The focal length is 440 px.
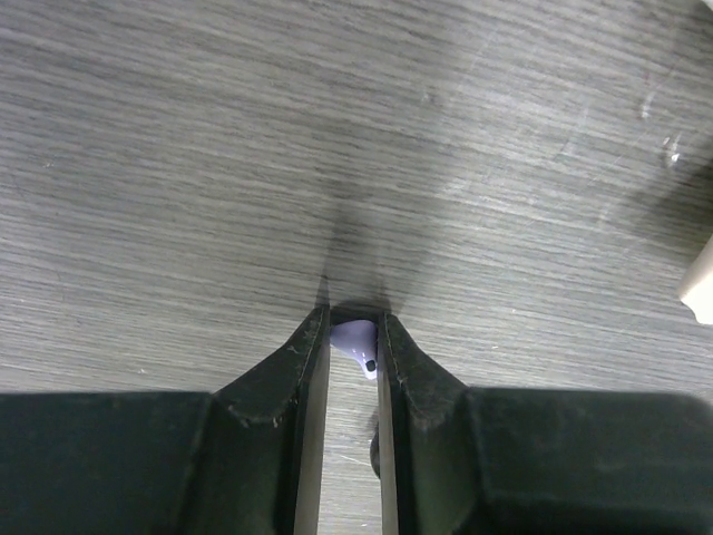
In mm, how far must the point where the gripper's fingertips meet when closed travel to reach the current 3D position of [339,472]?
114

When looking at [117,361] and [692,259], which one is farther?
[117,361]

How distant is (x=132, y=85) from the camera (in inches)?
3.86

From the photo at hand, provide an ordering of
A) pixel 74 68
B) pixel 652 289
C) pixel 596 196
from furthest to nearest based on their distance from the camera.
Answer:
pixel 652 289
pixel 596 196
pixel 74 68

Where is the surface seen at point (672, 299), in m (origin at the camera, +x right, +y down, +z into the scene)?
(0.108, 0.010, 0.148)

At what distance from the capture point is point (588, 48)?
0.096 m

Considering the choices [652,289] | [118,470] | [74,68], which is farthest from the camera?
[652,289]

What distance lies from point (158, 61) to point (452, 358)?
0.435ft

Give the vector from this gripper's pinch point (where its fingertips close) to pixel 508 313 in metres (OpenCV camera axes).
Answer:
(0.055, -0.002, 0.001)

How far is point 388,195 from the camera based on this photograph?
119 mm

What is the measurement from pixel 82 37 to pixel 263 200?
0.171ft

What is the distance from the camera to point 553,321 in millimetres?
154

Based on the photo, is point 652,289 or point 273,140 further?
point 652,289

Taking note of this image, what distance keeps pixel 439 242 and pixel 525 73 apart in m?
0.050

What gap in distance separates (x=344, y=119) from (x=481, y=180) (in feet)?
0.131

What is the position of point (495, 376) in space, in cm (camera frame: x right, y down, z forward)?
(5.5, 4.2, 17.3)

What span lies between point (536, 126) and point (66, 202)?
12.5cm

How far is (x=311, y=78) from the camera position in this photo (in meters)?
0.098

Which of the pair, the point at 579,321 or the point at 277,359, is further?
the point at 579,321

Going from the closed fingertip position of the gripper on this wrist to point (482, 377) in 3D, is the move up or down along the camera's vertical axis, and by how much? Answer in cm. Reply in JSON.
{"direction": "down", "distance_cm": 2.6}

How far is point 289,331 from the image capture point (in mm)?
153

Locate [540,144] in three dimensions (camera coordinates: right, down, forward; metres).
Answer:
(0.047, -0.032, 0.110)

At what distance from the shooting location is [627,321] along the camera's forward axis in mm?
155

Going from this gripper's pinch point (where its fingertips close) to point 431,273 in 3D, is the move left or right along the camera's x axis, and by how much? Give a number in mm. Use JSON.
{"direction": "right", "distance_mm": 26}

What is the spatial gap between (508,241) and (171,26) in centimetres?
10.2

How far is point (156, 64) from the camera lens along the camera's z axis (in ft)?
0.313

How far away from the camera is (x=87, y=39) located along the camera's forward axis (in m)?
0.092
